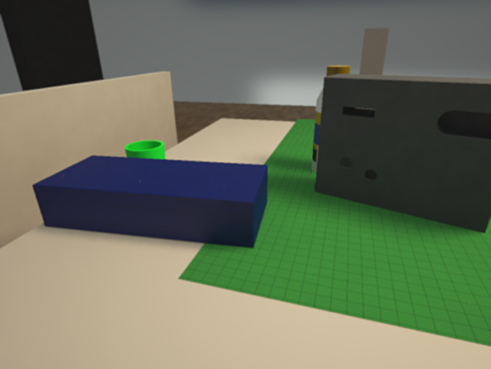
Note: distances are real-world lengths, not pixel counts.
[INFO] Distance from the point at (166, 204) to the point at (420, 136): 26 cm
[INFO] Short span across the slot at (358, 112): 1 cm
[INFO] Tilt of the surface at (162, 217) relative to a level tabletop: 90 deg
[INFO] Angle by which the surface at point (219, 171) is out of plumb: 90 deg
